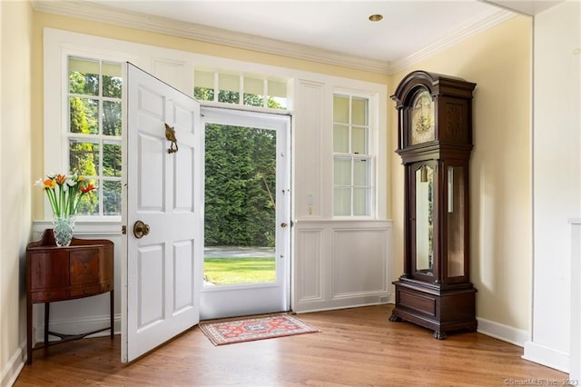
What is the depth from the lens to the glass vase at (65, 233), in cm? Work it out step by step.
Opposite edges: (63, 216), (63, 247)
Real span across the line of sight ≈ 23.3 cm
Span in pixels = 247 − 216 = 31 px
Focal length ≈ 400 px
Depth = focal length × real span ÷ span in pixels = 400 × 23.3 ÷ 31 = 300.6 cm
